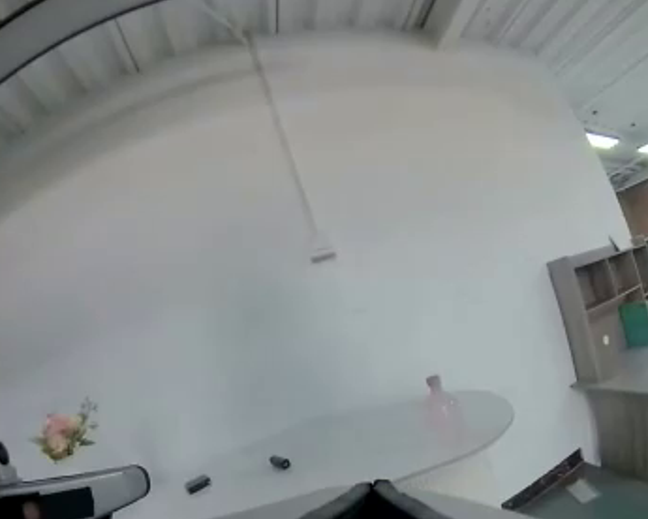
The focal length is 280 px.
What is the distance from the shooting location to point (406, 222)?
107.3cm

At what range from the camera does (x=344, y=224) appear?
3.457 feet

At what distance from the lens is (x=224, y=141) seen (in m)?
1.140

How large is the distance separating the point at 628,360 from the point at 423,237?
1.190 meters

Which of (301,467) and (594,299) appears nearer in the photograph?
(301,467)

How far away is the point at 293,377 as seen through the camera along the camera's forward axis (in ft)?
2.860

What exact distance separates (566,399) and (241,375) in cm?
137.7

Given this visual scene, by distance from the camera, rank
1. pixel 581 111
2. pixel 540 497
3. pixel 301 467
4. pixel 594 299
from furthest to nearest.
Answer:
pixel 581 111, pixel 594 299, pixel 540 497, pixel 301 467

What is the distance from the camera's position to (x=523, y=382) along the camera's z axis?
895mm

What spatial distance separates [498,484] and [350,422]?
0.747 metres

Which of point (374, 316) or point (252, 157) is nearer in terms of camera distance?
point (374, 316)

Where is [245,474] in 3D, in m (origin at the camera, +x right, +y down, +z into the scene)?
(-0.215, 0.499, 0.559)

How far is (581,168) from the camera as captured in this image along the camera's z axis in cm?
131.2

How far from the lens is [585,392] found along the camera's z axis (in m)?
0.889

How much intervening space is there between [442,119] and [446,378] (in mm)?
1166

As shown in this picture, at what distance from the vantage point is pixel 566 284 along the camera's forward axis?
3.196 ft

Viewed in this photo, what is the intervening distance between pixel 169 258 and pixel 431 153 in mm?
1096

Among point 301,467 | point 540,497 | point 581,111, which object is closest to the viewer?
point 301,467

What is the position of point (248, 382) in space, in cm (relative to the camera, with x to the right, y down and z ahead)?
(-25.4, 38.2, 86.0)

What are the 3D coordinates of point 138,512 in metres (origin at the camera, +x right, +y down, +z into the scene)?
(-0.502, 0.567, 0.478)

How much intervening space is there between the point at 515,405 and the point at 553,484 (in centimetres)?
48.2

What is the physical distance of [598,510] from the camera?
1.535 ft

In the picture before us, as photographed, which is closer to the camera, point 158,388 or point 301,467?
point 301,467
